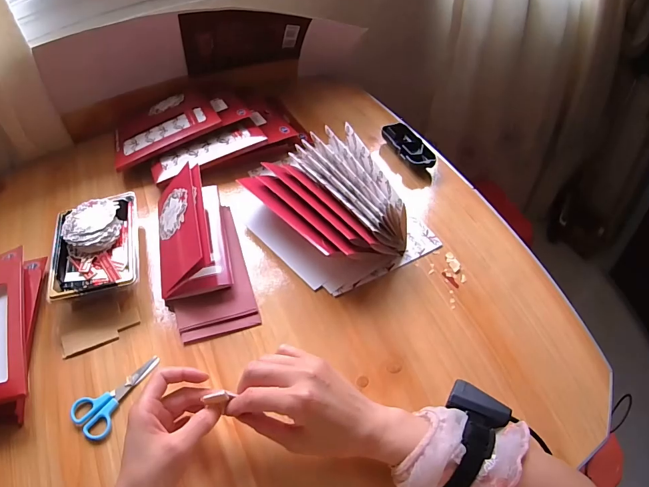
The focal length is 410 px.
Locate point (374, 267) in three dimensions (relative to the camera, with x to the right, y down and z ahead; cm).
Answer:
(6.4, 2.9, 51.1)

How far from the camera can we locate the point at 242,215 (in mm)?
558

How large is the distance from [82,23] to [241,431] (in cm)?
72.5

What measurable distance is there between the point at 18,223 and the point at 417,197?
65.1 cm

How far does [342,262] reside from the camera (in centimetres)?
51.1

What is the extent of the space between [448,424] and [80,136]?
77.8 cm

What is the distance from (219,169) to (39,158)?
404 mm

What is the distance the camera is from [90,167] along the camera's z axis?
634 mm

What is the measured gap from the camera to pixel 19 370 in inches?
12.91

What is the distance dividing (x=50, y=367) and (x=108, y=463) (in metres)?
0.15

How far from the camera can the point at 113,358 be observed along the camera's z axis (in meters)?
0.40

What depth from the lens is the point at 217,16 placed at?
631mm

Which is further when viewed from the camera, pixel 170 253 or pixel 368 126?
pixel 368 126

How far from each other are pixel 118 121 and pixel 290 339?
54.9cm

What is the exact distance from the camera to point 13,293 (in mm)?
391

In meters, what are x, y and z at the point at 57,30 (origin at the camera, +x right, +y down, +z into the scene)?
(-0.453, -0.408, 0.560)

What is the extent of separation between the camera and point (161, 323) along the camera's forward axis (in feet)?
1.44

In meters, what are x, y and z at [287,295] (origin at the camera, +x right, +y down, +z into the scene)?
(-0.043, 0.061, 0.481)

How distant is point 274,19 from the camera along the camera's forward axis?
671mm
